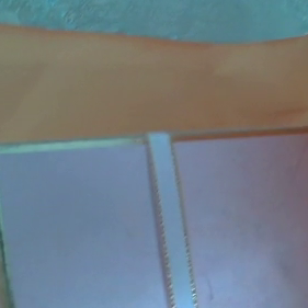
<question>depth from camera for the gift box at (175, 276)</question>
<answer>Approximately 0.143 m.</answer>
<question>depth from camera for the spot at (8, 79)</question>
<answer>Approximately 0.201 m.</answer>
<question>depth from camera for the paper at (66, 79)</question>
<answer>Approximately 0.213 m.</answer>
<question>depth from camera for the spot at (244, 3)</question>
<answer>Approximately 0.274 m.</answer>
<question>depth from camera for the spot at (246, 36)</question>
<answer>Approximately 0.270 m.</answer>
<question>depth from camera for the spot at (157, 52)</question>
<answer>Approximately 0.238 m.</answer>
